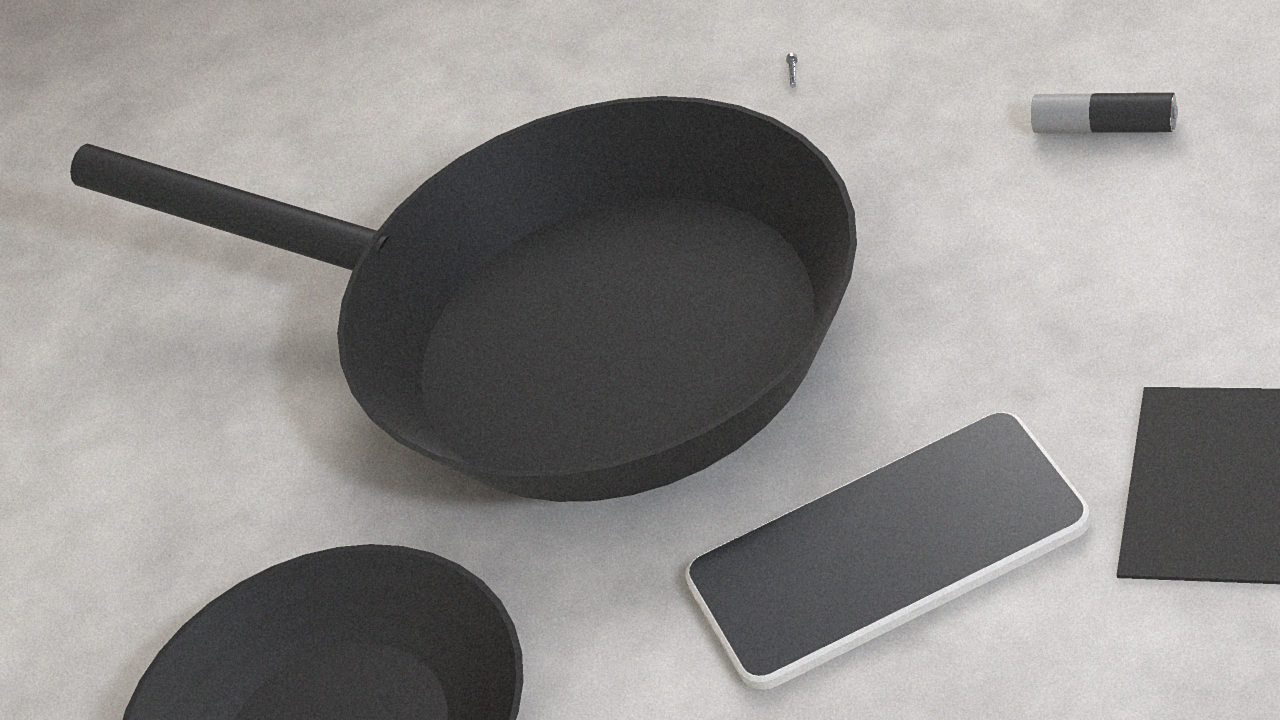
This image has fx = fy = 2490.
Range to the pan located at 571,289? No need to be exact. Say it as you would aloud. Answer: One hundred seventeen centimetres.
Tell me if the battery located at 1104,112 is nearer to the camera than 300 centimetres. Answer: Yes.
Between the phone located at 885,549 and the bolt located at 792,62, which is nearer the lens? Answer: The phone.
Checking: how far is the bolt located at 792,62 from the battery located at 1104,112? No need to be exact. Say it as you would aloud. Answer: Seventeen centimetres.
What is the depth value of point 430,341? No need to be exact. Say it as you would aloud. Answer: One hundred seventeen centimetres.
